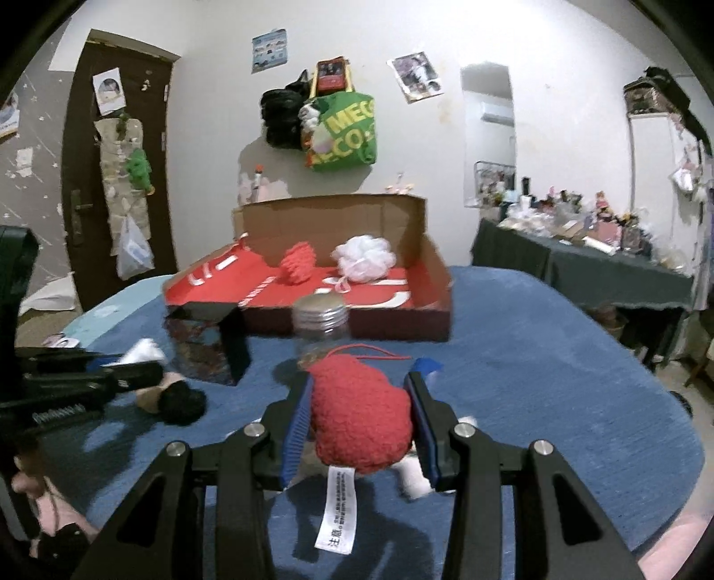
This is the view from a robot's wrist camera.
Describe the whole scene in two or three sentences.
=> A black gripper holds a fuzzy red object with a white tag over a round table covered in blue cloth. On the table are an open cardboard box with a red interior, a clear jar with a metallic lid and a dark box, and part of another black gripper shows at the left. Behind it are a white wall with bags and pictures hanging on it, a dark door, a mirror and a cluttered table with a dark cloth.
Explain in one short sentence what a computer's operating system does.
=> It manages the computer's hardware and lets other programs run.
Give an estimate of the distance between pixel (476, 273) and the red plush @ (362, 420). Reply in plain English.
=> A string stretched from pixel (476, 273) to the red plush @ (362, 420) would measure 0.473 metres.
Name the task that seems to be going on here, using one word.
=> Sorting
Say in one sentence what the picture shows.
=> The picture shows a gripper holding a soft red object above a blue-covered table with an open box on it, in a cluttered room.
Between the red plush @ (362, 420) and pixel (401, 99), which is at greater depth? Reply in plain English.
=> Of the red plush @ (362, 420) and pixel (401, 99), the camera is farther from pixel (401, 99).
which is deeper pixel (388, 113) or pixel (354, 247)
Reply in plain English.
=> Of pixel (388, 113) and pixel (354, 247), the more remote from the camera is pixel (388, 113).
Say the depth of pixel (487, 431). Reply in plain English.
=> The distance from the camera to pixel (487, 431) is 0.167 metres.
